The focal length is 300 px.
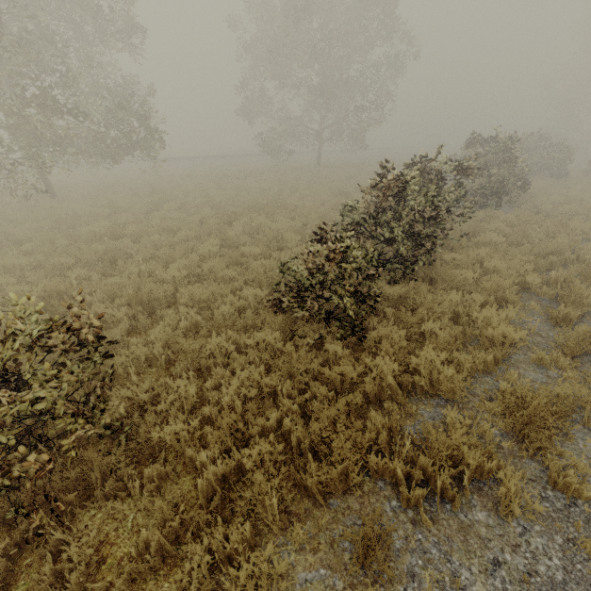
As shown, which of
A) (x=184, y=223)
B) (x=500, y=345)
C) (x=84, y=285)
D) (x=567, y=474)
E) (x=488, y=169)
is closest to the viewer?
(x=567, y=474)

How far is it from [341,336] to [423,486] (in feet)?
9.36

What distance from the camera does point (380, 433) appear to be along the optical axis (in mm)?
3869

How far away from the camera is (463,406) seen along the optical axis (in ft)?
14.5

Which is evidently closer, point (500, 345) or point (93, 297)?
point (500, 345)

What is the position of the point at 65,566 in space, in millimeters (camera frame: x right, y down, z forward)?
(-2140, 2526, 2827)

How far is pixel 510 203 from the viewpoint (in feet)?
57.7

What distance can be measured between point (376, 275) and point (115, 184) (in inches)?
813

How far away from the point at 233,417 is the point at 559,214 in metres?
17.5

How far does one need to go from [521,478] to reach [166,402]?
4630 millimetres

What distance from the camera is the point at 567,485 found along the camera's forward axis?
3321 millimetres

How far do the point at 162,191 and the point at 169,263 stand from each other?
12.1 m

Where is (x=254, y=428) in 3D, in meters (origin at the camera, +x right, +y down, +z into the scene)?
(-0.51, 1.68, 3.81)

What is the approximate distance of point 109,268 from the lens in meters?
8.74

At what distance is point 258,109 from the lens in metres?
28.3

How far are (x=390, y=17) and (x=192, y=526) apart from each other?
29.0 m

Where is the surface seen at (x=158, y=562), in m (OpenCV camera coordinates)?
(-1.33, 2.60, 2.96)

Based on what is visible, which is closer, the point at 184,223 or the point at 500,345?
the point at 500,345

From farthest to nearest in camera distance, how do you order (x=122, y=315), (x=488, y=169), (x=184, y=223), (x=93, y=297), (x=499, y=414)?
(x=488, y=169) → (x=184, y=223) → (x=93, y=297) → (x=122, y=315) → (x=499, y=414)

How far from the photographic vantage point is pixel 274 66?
25830mm

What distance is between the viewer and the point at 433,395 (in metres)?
4.69

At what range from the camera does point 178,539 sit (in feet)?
10.4

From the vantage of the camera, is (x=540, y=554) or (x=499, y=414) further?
(x=499, y=414)
